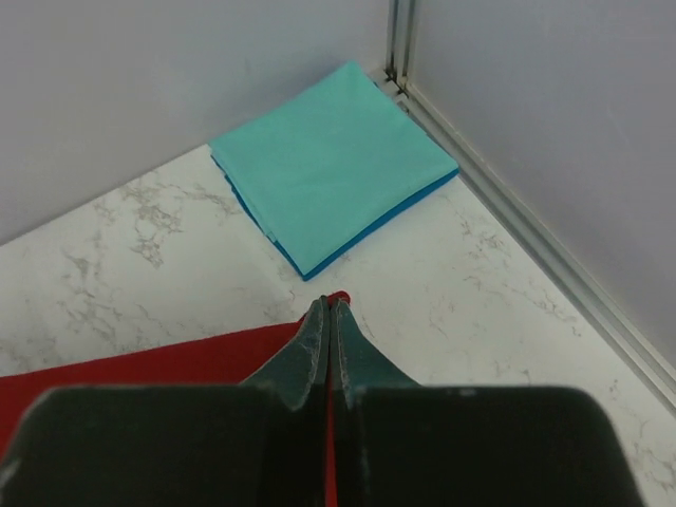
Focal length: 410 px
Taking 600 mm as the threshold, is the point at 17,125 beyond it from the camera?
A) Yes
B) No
B
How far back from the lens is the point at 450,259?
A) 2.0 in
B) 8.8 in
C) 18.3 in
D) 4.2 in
C
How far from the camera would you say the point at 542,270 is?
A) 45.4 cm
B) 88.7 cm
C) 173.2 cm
A
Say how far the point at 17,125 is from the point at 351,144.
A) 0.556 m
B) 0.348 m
B
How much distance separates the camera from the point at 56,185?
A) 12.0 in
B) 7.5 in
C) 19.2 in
C
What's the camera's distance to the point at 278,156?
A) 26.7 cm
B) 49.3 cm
B
